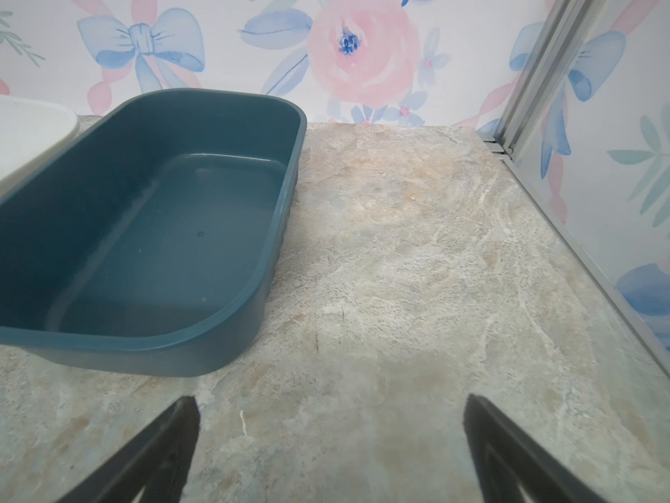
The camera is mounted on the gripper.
Q: How much distance separates the camera from the spot at (531,136)? A rough figure will do.
A: 41 cm
Q: Now determine: the spot at (186,375) or the spot at (283,127), which is farther from the camera?
A: The spot at (283,127)
Q: From where the camera sits, does the spot at (398,186) lie nearer than the spot at (175,208)?
A: Nope
